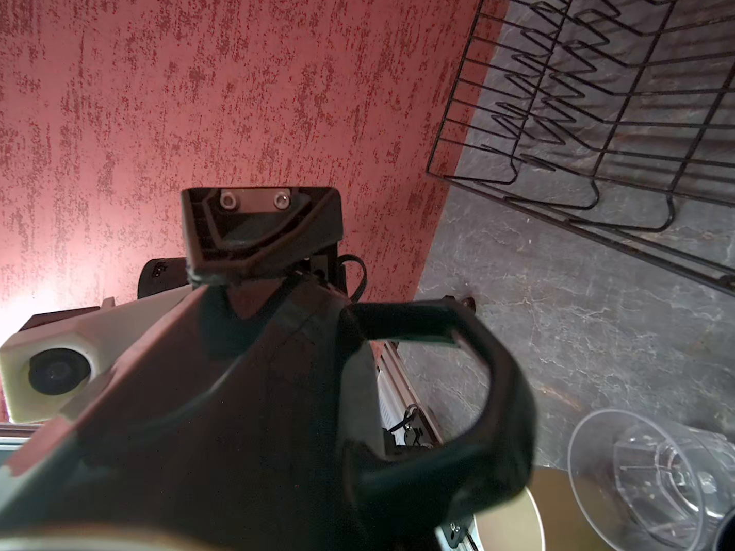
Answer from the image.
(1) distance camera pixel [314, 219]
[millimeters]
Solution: approximately 125 mm
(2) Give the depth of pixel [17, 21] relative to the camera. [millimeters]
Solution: approximately 502 mm
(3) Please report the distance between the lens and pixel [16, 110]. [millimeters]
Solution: approximately 534 mm
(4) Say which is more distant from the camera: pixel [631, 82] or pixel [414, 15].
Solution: pixel [414, 15]
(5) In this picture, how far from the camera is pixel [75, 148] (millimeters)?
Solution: approximately 568 mm
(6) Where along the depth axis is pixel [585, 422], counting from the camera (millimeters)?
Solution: approximately 258 mm
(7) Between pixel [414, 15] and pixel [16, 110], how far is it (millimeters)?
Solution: approximately 663 mm
